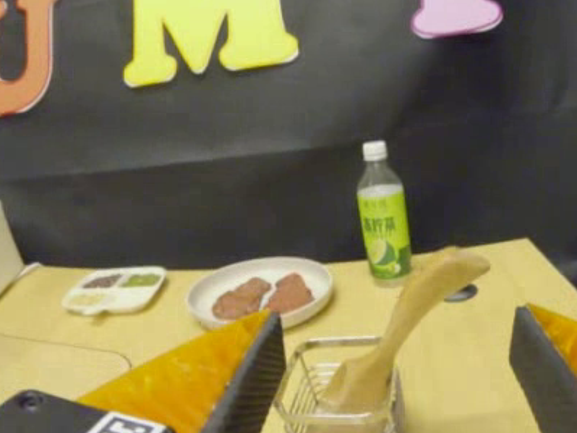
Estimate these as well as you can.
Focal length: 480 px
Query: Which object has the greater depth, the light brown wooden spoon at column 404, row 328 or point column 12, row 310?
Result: Point column 12, row 310.
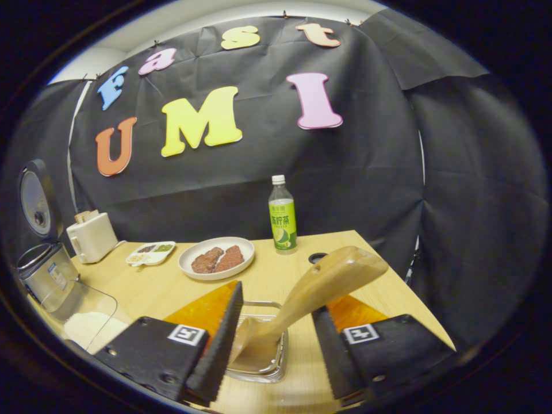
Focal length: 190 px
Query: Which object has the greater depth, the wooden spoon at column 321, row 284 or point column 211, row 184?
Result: Point column 211, row 184.
